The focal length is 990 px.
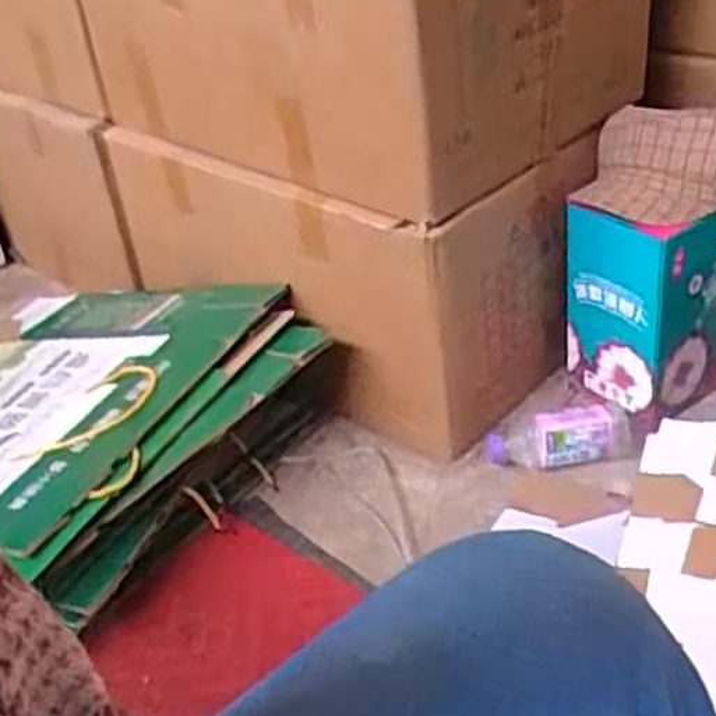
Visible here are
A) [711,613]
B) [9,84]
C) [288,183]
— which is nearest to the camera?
[711,613]

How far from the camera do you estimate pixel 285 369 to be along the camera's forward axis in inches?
42.32

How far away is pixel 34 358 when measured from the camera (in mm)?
1295

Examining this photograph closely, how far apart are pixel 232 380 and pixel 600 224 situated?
44.5 cm

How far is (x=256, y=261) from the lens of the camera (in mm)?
1266

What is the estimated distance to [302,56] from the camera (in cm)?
107.0

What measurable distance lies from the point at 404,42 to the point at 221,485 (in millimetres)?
538

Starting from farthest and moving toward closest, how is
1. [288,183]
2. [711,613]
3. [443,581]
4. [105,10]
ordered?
1. [105,10]
2. [288,183]
3. [711,613]
4. [443,581]

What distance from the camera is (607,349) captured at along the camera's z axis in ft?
3.816

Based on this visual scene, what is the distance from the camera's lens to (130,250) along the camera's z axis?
4.775ft

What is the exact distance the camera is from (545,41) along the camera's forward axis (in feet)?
3.701

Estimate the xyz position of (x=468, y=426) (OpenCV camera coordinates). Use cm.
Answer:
(13.3, 8.3, 118.1)

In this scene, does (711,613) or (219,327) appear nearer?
(711,613)

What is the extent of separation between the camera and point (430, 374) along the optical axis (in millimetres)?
1157

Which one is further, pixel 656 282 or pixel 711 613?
pixel 656 282

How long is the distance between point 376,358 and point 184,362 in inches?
9.44

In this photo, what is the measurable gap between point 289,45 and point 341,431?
46.5 centimetres

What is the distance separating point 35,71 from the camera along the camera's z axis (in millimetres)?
1491

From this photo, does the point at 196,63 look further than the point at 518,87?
Yes

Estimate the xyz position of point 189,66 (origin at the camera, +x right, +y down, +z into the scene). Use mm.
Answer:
(-199, -345, 1189)

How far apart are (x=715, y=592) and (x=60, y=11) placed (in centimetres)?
113.0

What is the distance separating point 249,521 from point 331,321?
0.265m

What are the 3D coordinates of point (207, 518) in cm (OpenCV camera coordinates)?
(-16.4, 17.6, 108.1)
